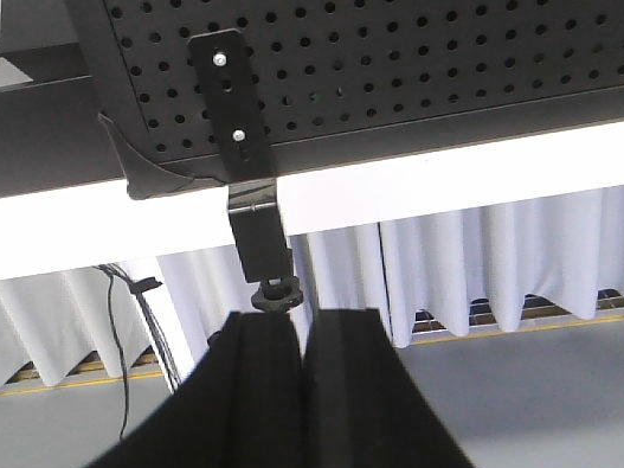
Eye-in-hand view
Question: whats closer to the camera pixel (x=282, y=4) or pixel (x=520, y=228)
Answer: pixel (x=282, y=4)

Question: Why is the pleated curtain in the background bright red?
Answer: The pleated curtain isn't red; it is white or pale grey.

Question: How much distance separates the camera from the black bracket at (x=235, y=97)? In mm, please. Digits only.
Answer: 330

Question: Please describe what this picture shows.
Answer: A black perforated panel with a dark bracket sits by a white surface, with pale pleated curtains and a grey floor behind and dark gripper parts at the bottom.

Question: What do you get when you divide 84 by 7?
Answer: 12

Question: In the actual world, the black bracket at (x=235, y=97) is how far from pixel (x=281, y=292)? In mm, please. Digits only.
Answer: 135

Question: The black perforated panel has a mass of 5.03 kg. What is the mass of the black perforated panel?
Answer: The black perforated panel has a mass of 5.03 kg.

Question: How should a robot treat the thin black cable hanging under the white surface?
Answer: Gently, without pulling or snagging it.

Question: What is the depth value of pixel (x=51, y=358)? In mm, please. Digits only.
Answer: 1425

